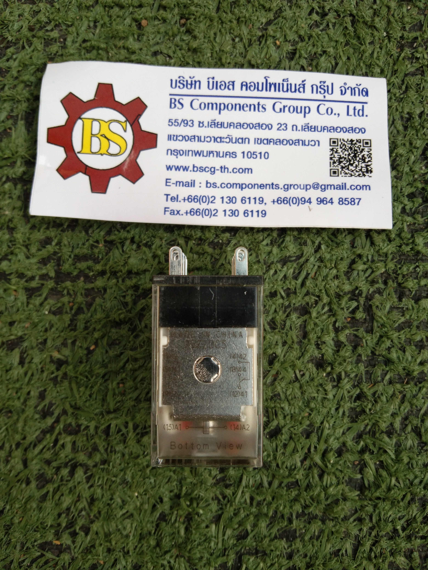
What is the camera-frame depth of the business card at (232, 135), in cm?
12.7
